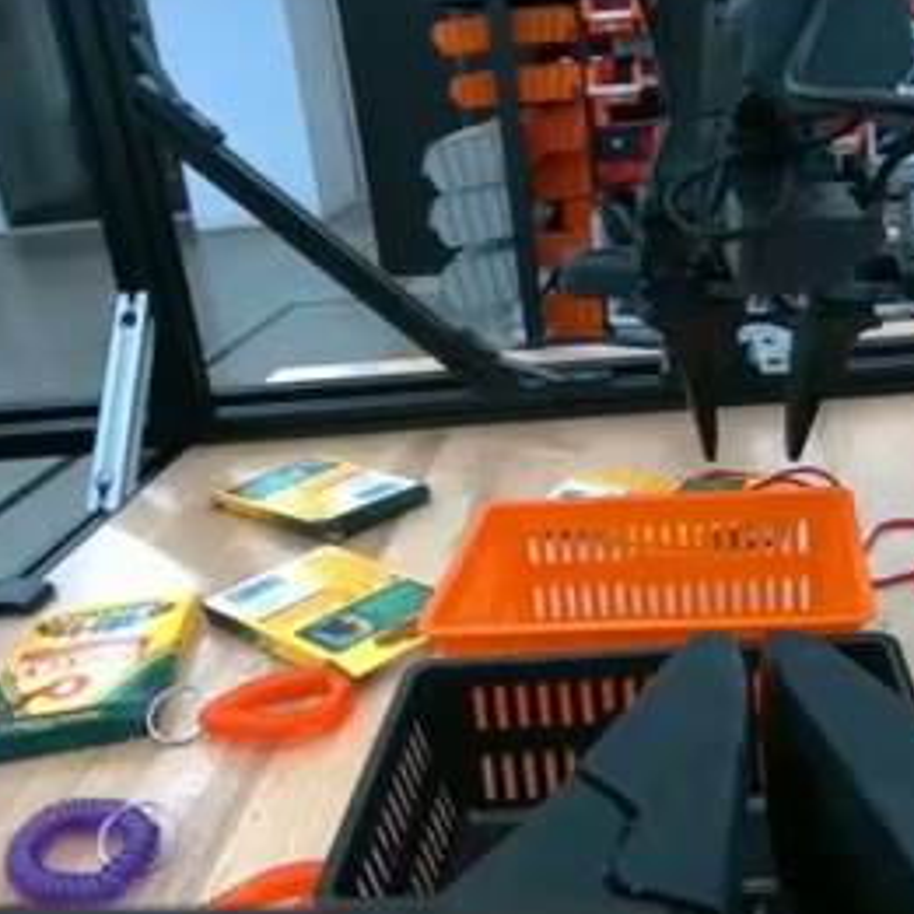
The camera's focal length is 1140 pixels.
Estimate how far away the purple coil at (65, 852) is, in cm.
37.7
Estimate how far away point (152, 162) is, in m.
0.726
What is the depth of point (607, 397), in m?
0.775
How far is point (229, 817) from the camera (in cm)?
39.0
